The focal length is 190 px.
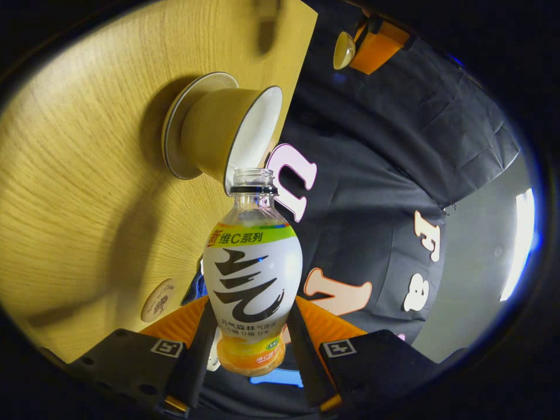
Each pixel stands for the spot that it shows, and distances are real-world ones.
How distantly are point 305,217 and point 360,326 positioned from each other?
2.072ft

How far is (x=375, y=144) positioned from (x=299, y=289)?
2.789 feet

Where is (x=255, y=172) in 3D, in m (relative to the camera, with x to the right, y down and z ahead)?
(-0.015, -0.026, 0.111)

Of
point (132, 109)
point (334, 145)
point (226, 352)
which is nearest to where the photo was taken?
point (132, 109)

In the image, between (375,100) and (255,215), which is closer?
(255,215)

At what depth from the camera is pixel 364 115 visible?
68.5cm

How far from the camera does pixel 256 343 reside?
0.332 feet

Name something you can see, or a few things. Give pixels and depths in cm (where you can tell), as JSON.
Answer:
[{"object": "round coaster", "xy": [159, 300]}, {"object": "lid", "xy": [345, 49]}, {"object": "teacup", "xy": [230, 131], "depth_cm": 8.0}, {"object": "water bottle", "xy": [251, 275]}]

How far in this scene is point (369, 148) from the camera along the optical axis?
2.905ft

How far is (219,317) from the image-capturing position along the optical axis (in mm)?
102

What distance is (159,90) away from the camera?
0.068 metres

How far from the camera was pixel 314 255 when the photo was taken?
0.758 m

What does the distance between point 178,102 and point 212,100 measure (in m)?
0.020

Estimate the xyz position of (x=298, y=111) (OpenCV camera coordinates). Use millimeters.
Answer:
(106, -528, 767)

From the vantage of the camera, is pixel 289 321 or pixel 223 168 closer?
pixel 223 168

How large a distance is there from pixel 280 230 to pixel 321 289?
26.05 inches

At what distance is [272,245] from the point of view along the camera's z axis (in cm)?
10.0

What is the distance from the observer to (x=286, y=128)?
0.875 metres
